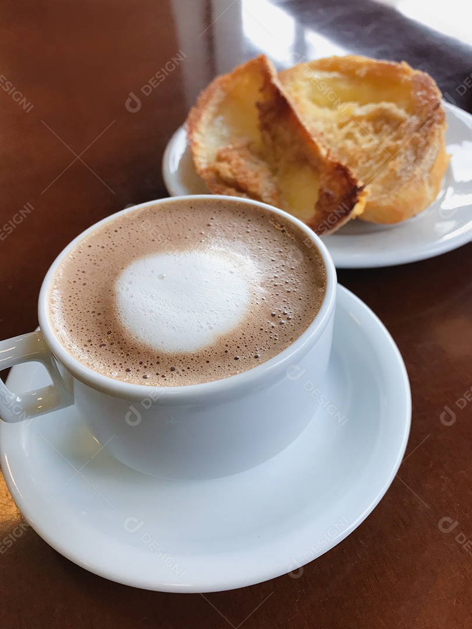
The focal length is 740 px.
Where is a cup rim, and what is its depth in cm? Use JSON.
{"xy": [198, 387], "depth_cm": 19.6}
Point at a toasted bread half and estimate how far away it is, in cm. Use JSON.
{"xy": [267, 149], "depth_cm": 32.2}
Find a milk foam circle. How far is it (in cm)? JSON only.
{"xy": [184, 298], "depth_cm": 22.2}
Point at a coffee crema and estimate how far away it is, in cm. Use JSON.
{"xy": [186, 291], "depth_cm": 22.4}
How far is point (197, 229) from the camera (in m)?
0.249
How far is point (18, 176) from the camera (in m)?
0.366
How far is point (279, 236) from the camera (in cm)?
24.6
